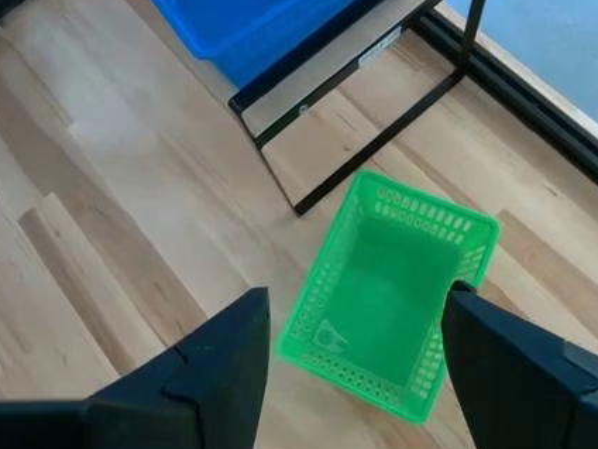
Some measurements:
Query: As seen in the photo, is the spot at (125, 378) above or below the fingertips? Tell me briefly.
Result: In the photo, the spot at (125, 378) is below the fingertips.
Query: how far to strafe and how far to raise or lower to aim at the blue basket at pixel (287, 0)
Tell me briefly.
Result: Jog 2.5 cm to the left and 8.1 cm up.
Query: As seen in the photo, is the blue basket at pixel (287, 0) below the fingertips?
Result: No.
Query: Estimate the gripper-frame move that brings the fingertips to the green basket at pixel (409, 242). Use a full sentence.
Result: Move the gripper 6.8 cm to the right, 9.3 cm down and 26.4 cm forward.
